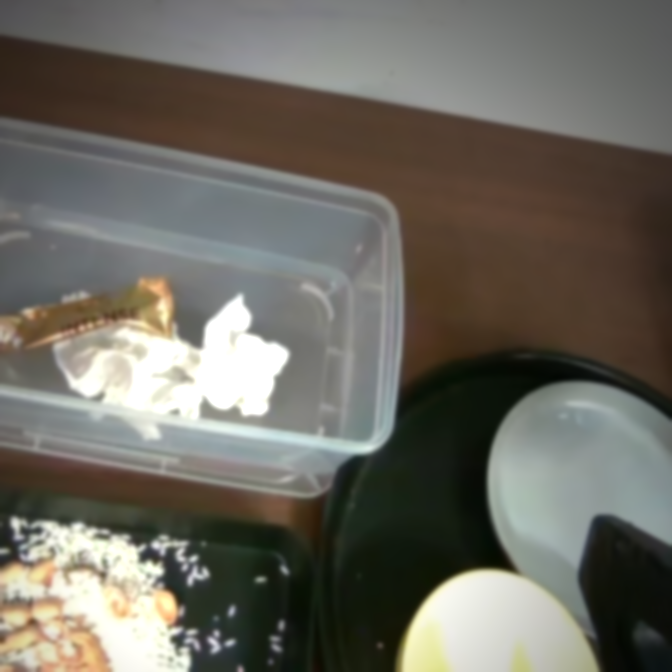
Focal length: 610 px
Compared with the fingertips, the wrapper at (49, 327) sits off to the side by 0.163 m to the left.
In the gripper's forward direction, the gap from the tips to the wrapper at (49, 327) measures 0.296 m.
